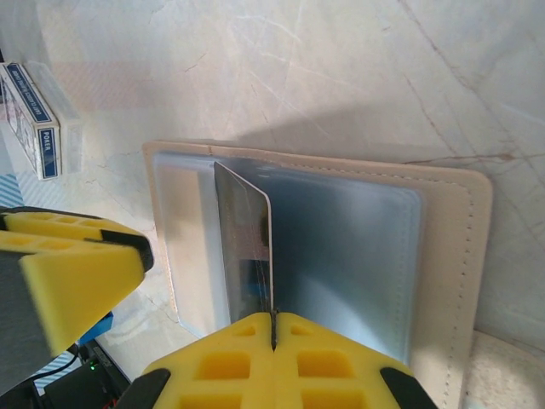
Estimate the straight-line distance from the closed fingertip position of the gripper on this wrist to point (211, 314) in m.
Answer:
0.089

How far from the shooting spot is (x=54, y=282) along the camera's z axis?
0.356ft

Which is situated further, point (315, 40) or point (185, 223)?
point (185, 223)

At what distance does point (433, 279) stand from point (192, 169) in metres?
0.103

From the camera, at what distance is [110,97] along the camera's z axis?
0.652 feet

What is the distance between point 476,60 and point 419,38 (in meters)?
0.014

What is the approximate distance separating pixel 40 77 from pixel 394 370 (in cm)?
34.3

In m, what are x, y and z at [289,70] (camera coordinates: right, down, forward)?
(0.007, -0.042, 0.103)

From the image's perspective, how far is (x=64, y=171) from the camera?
0.314 meters

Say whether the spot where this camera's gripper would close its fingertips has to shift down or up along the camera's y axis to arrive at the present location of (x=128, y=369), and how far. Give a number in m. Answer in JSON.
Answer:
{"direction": "down", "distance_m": 0.143}

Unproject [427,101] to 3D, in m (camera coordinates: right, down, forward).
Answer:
(0.037, -0.024, 0.078)

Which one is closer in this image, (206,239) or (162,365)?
(162,365)

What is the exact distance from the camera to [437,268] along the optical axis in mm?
88

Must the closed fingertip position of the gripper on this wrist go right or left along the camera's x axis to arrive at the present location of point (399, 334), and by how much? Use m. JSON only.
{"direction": "right", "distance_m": 0.038}

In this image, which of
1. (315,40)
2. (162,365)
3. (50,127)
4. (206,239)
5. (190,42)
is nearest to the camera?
(162,365)

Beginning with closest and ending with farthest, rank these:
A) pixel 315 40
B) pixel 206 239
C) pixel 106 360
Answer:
pixel 315 40, pixel 206 239, pixel 106 360

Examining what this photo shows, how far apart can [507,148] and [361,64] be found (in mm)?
40

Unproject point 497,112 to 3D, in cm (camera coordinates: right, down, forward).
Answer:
(4.8, -2.0, 6.9)

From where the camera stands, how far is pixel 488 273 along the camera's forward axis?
0.261ft

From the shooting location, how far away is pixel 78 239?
14.5 centimetres

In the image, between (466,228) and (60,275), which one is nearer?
(466,228)

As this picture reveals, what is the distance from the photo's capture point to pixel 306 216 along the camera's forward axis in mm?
112

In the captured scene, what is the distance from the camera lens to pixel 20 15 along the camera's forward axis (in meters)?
0.275

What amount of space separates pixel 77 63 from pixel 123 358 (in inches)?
11.80

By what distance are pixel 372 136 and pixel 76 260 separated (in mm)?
104

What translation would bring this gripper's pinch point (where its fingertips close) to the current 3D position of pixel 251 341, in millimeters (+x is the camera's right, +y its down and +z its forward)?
(-5, -5, -20)

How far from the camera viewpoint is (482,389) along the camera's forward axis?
89mm
